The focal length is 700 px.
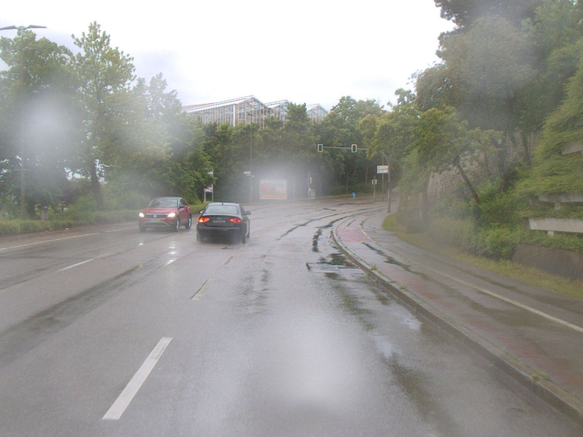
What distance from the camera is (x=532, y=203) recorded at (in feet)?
61.5

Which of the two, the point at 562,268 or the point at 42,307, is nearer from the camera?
the point at 42,307

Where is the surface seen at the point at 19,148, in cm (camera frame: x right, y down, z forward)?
(-1157, -285, 2957)

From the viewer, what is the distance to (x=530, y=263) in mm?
16020

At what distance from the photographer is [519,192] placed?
18024mm

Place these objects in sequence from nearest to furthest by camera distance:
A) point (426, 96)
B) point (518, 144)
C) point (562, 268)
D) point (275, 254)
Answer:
point (562, 268)
point (275, 254)
point (426, 96)
point (518, 144)

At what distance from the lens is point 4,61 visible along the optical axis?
3178 cm

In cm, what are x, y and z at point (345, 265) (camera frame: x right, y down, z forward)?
(130, 108, 1722)

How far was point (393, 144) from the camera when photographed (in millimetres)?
22345

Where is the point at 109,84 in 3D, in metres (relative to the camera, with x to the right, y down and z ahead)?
(-9.35, -6.58, 35.88)

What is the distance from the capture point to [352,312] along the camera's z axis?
998 centimetres

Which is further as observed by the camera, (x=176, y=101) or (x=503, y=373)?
(x=176, y=101)

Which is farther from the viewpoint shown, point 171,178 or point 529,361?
point 171,178

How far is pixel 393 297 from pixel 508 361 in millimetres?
5093

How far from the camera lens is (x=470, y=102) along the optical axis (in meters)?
28.4

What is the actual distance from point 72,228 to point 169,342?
25.0 metres

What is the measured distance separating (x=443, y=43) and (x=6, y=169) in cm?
1854

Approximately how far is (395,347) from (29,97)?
26.6 metres

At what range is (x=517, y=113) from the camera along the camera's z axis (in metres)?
29.2

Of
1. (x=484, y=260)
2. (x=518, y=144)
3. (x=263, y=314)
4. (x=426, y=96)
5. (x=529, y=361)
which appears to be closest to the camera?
(x=529, y=361)

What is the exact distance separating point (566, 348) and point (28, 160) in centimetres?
2897

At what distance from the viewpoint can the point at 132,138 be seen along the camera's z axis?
122 ft

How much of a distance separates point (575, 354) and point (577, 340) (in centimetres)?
77
